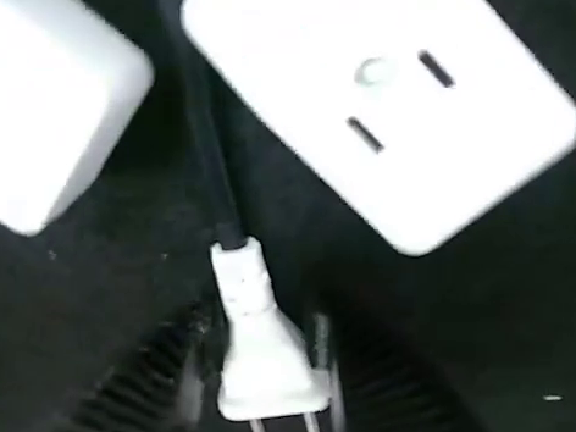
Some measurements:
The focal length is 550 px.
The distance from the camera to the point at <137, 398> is 9.3 centimeters.
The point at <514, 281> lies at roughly 10.9 centimeters from the camera.
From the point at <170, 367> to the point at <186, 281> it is 1.9 centimeters.
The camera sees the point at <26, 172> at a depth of 7.8 centimeters.
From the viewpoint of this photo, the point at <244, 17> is 6.5 centimeters away.
